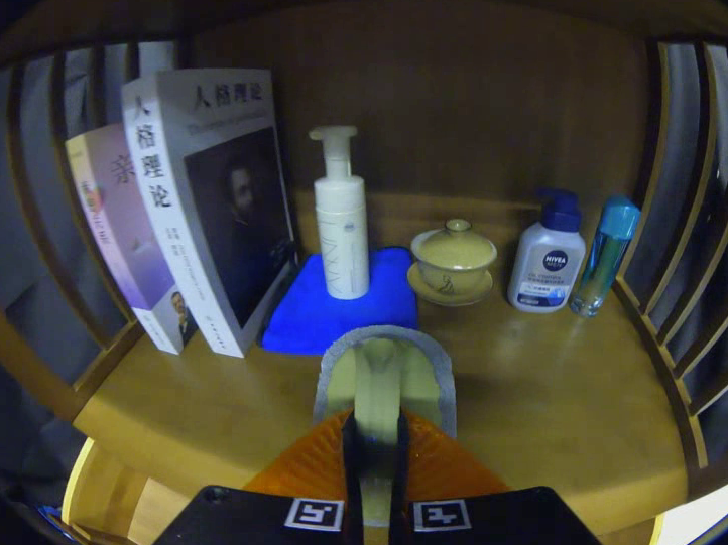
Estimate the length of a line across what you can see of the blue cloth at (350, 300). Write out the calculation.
Physical span ~ 12.8 cm
Edge pixels: (276, 309), (414, 294)
Span in pixels = sqrt((414 - 276)**2 + (309 - 294)**2) = 139 px
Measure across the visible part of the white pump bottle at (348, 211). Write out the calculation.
Physical span ~ 4.0 cm
Edge pixels: (317, 214), (365, 210)
Span in pixels = sqrt((365 - 317)**2 + (214 - 210)**2) = 48 px
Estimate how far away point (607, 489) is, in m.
0.143
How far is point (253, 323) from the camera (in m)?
0.282
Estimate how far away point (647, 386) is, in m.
0.212
